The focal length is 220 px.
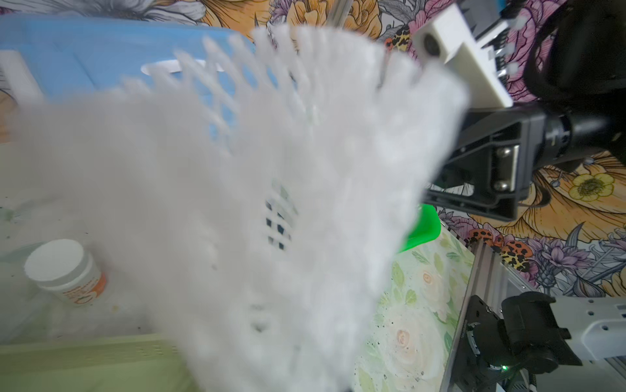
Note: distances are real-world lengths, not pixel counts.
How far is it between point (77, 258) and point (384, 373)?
42.1cm

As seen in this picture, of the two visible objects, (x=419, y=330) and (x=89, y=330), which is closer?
(x=89, y=330)

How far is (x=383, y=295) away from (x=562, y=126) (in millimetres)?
342

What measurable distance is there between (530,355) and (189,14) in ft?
2.65

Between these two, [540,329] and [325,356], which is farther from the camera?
[540,329]

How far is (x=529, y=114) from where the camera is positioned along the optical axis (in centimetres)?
13.2

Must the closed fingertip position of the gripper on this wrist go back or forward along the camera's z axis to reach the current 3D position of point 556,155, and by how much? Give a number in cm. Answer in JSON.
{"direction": "forward", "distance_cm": 8.8}

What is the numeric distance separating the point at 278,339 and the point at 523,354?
49.3cm

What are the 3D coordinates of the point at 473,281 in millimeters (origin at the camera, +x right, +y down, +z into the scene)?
(404, 207, 531)

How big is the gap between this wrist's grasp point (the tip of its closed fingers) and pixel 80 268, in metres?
0.26

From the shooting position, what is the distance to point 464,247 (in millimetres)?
592

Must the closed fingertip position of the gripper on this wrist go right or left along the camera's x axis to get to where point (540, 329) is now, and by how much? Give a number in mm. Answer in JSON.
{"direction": "right", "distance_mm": 351}

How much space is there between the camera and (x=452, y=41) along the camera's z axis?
0.511 feet

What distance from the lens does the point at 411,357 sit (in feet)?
1.21

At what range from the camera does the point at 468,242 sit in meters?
0.67

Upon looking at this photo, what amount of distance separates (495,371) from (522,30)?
627 mm

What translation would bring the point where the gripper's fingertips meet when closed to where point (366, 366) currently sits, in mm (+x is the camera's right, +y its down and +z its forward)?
(92, 200, 239)

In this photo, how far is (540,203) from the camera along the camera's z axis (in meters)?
0.53

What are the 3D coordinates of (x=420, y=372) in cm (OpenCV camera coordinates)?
(18.7, 28.0, 36.0)

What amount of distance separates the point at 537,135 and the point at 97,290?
437 mm

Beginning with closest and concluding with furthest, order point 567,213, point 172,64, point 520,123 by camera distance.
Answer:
1. point 520,123
2. point 172,64
3. point 567,213

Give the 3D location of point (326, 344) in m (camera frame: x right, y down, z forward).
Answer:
(0.006, 0.045, 0.068)

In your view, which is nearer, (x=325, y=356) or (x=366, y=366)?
(x=325, y=356)

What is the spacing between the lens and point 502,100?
0.512 ft

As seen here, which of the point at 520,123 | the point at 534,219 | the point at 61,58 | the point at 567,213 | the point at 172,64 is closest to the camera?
the point at 520,123

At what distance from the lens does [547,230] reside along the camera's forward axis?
54.2cm

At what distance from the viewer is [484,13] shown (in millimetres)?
156
